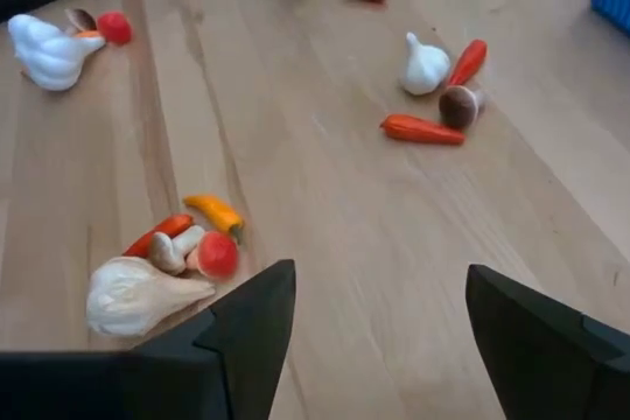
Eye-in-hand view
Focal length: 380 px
Query: Calculate the gripper-frame translation, excluding approach, that aligns the gripper with the garlic bulb located at (x=429, y=63).
Result: right 4.5 cm, up 6.0 cm
Query: Say whether the arm needs to shift left or right to align with the red pepper located at (x=112, y=23).
Result: left
Query: Forward distance along the tool axis, fingertips to the orange carrot located at (x=408, y=128)?
Result: approx. 16.2 cm
Query: fingertips to the mushroom located at (x=169, y=250) under 9 cm? Return a boolean.
Result: false
Query: Quick one: depth of the red pepper located at (x=112, y=23)?
Result: approx. 36.8 cm
Query: How far ahead along the tool axis is the garlic bulb located at (x=429, y=63) from the TCP?
Result: approx. 18.3 cm
